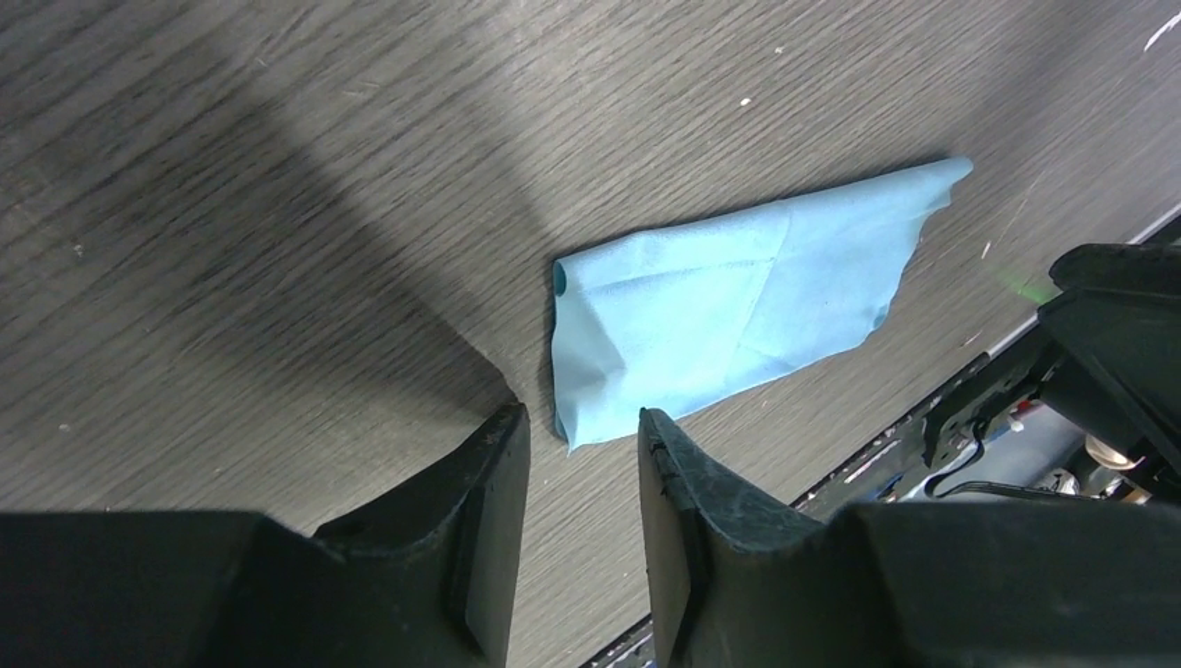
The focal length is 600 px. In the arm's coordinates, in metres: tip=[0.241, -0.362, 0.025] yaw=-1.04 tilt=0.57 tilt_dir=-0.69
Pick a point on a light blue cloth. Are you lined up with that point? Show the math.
Light blue cloth: at (706, 305)
Where the gripper would land: (570, 397)
Offset right in the picture ≈ 0.041 m
Offset up in the picture ≈ 0.014 m
Picture right, in the arm's axes = (cos(yaw), sin(yaw)) = (cos(-1.04), sin(-1.04)) = (0.506, -0.862)
Picture up, in the arm's axes = (-sin(yaw), cos(yaw)) = (0.862, 0.506)
Move = offset right × picture right + offset up × picture up = 0.041 × (0.506, -0.862) + 0.014 × (0.862, 0.506) = (0.033, -0.028) m
New position = tip + move = (0.241, -0.362) + (0.033, -0.028) = (0.274, -0.390) m
Distance to move = √(0.033² + (-0.028)²) = 0.043 m
Lined up (within 0.02 m)? 0.043 ≥ 0.02, so no
